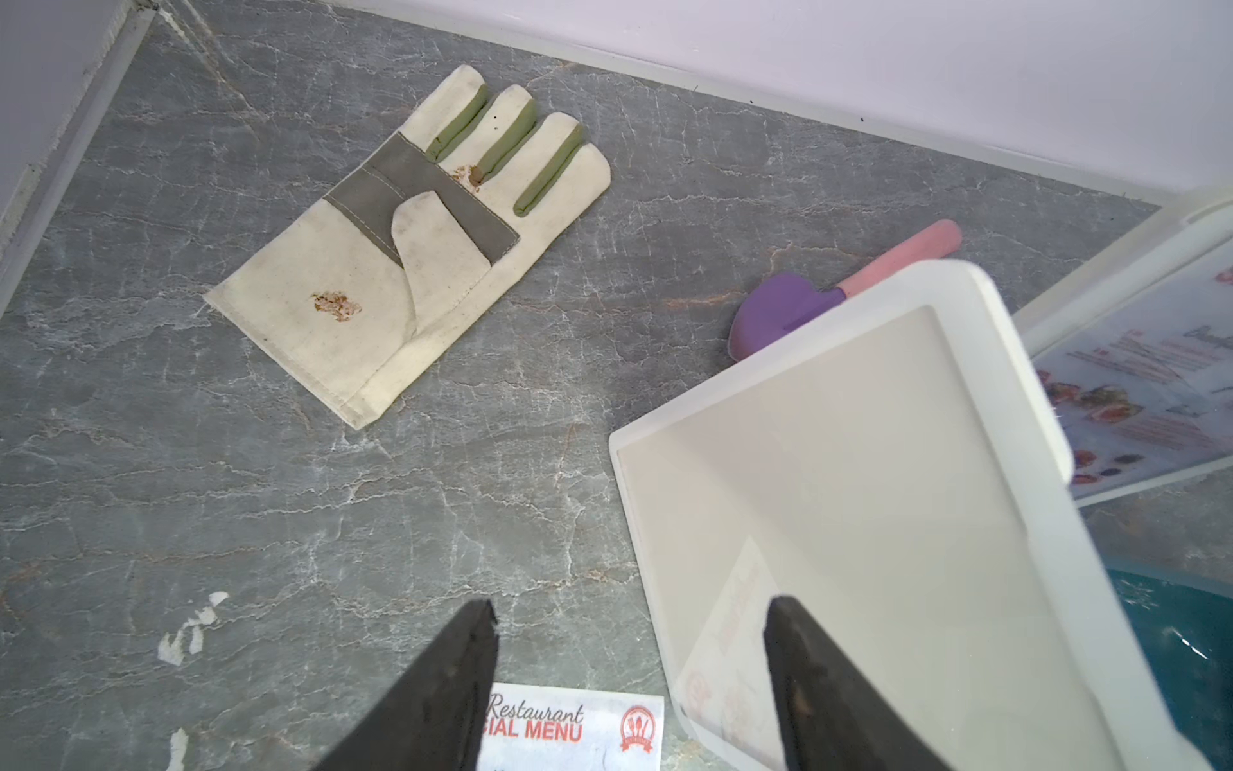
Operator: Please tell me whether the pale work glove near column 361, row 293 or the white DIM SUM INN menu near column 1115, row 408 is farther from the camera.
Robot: the pale work glove
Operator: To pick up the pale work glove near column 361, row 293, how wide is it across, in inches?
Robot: 5.3 in
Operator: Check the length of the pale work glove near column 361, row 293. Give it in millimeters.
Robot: 244 mm
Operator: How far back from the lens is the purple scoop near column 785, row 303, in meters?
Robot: 0.330 m
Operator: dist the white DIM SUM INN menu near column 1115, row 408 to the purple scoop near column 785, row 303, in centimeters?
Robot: 18.0 cm
